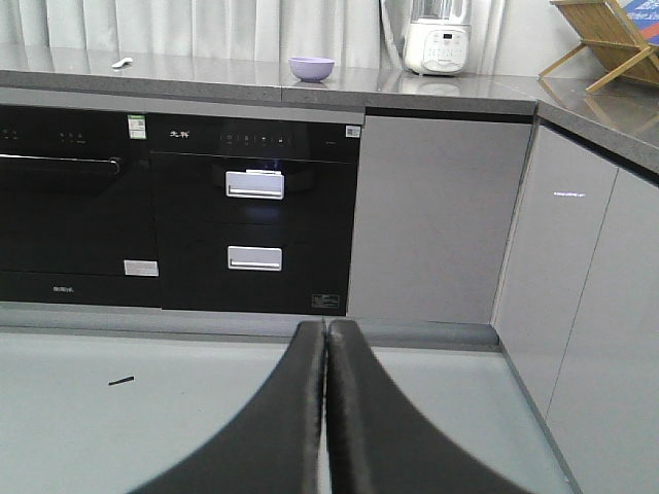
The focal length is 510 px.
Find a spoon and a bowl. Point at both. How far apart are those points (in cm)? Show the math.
Spoon: pixel (122, 63), depth ~ 150.9 cm
Bowl: pixel (312, 68), depth ~ 139.9 cm
Gap across the image ~ 56.3 cm
Depth gap = 150.9 - 139.9 = 11.0 cm
Total distance = sqrt(gap across the image**2 + depth gap**2) = sqrt(56.3**2 + 11.0**2) = 57.4 cm
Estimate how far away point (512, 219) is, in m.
1.501
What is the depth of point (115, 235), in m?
1.514
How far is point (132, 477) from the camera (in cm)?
116.1
